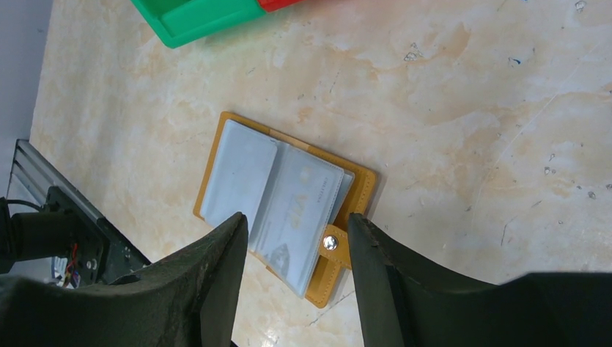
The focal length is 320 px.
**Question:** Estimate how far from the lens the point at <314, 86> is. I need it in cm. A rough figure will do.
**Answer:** 24

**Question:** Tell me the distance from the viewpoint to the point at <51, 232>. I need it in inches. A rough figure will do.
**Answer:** 16

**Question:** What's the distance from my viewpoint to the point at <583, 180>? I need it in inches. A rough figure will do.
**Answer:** 6

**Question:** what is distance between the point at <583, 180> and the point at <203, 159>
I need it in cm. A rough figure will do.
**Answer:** 28

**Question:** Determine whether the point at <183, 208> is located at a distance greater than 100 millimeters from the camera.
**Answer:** Yep.

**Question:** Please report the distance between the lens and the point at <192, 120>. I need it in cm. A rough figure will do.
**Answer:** 32

